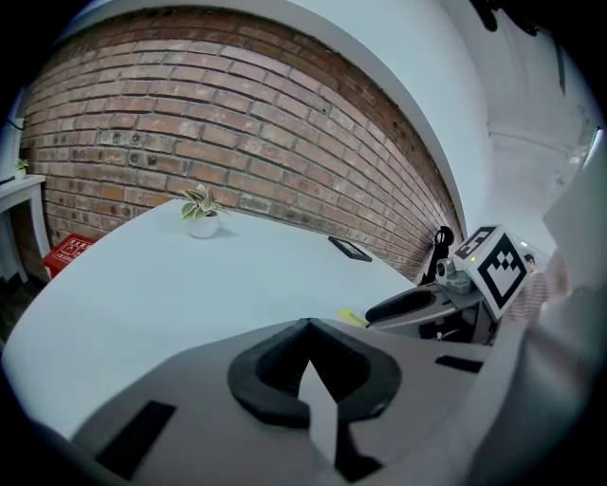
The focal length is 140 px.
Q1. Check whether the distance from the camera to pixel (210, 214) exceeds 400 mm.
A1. no

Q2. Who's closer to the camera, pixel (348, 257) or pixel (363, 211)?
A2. pixel (348, 257)

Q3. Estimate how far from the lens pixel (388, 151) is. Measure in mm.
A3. 540 mm

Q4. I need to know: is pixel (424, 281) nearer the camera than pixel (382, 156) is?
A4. no

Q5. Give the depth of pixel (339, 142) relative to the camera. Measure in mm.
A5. 457 mm

